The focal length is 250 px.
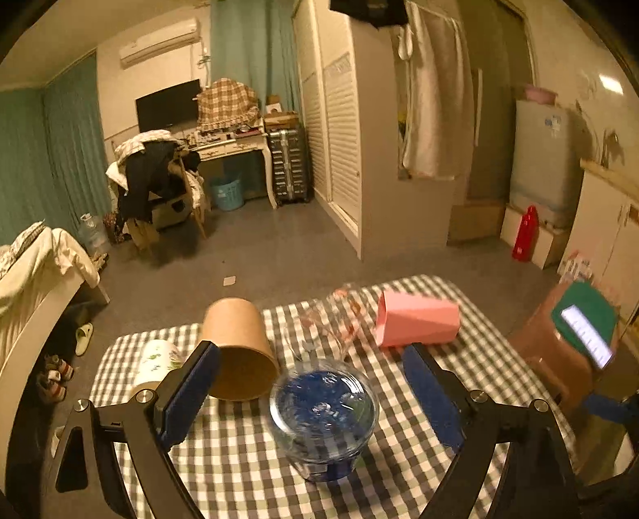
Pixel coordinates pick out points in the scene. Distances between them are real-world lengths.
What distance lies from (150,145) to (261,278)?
3.625 ft

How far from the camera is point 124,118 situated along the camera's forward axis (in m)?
1.797

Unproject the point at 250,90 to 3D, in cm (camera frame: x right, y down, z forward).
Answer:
(-65.5, -167.7, 200.4)

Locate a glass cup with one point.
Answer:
[332,323]

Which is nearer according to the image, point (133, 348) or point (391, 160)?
point (133, 348)

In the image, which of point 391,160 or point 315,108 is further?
point 315,108

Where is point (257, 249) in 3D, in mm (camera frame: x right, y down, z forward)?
(-412, -71, 1638)

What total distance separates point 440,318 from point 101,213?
3.592 metres

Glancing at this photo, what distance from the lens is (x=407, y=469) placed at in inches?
6.14

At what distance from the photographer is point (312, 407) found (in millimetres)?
127

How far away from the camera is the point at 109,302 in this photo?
121.0 cm

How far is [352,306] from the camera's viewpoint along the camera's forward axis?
0.280 meters

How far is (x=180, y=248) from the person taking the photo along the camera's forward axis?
1.759 metres

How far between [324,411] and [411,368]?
0.060 meters

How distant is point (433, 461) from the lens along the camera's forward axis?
158mm

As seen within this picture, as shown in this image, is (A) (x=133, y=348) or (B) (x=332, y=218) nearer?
(A) (x=133, y=348)

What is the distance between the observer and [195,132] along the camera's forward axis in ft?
6.528

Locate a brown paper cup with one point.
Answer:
(238, 347)

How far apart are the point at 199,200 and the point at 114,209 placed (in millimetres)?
1746
